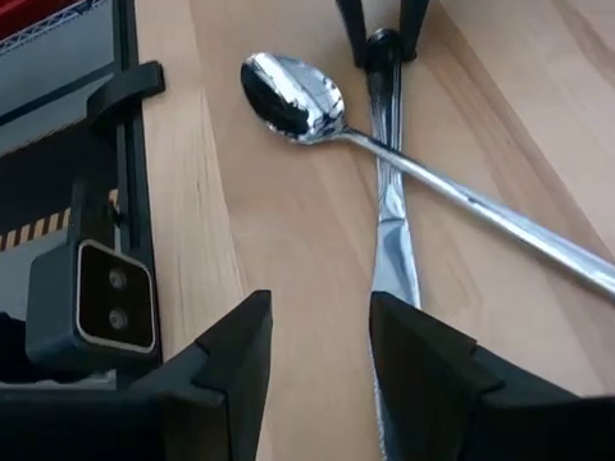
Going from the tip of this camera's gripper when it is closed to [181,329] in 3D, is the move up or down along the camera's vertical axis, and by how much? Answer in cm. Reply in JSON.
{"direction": "down", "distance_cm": 2.7}

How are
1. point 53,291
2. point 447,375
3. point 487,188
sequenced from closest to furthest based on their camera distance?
point 447,375 < point 53,291 < point 487,188

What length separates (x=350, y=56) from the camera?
0.227m

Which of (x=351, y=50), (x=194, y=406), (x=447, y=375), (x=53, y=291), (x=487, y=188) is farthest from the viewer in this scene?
(x=351, y=50)

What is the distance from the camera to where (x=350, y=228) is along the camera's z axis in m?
0.187

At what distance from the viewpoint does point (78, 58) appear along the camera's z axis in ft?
5.591

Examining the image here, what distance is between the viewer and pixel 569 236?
0.528 feet

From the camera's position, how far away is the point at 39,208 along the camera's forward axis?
1401 mm

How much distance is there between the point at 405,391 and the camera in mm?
83

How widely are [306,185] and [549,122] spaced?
0.108 meters

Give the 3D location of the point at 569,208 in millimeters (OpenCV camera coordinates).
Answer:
(101, -9, 165)

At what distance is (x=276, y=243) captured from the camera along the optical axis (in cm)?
19.4

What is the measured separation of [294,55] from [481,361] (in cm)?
21.4

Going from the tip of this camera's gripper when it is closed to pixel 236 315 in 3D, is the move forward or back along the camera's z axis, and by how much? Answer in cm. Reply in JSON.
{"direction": "back", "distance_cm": 2.5}

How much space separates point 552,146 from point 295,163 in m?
0.113

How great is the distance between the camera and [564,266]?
156 mm

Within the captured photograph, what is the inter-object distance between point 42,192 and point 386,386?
65.41 inches

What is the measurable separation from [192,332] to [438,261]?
0.112 meters

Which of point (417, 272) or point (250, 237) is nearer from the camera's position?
point (417, 272)

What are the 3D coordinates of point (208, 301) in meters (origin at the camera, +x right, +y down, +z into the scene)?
(-0.047, 0.033, 0.191)

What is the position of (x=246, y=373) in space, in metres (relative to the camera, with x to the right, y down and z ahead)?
(-0.010, 0.023, 0.067)

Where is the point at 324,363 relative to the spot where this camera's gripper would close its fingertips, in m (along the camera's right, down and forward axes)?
(0.003, 0.034, 0.056)

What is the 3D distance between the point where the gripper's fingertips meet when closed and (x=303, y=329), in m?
0.068

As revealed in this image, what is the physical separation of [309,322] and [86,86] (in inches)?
70.65

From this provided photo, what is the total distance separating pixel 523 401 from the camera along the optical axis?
57mm

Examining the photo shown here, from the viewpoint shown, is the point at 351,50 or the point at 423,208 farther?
the point at 351,50

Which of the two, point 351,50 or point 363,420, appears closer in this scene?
point 363,420
